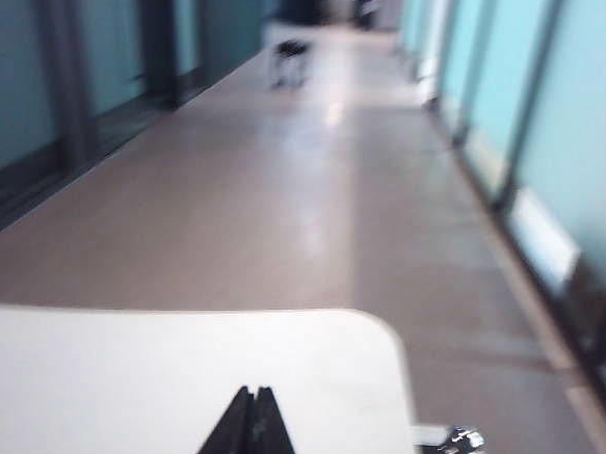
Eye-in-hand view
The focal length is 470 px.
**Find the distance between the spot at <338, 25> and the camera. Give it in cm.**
710.4 centimeters

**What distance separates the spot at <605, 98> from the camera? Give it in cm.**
156.4 centimeters

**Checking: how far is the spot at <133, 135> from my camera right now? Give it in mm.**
3330 millimeters

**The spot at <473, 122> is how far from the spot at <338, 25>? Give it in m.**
4.744 meters

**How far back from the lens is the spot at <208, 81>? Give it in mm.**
4705 millimeters

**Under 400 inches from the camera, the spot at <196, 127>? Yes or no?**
Yes

